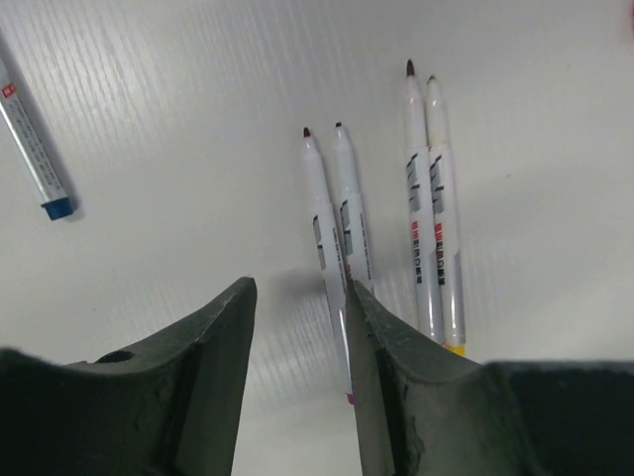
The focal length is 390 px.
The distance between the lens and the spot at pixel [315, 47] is sixteen centimetres.
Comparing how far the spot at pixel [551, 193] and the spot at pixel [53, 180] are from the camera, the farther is the spot at pixel [551, 193].
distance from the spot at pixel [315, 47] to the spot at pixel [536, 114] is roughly ten centimetres
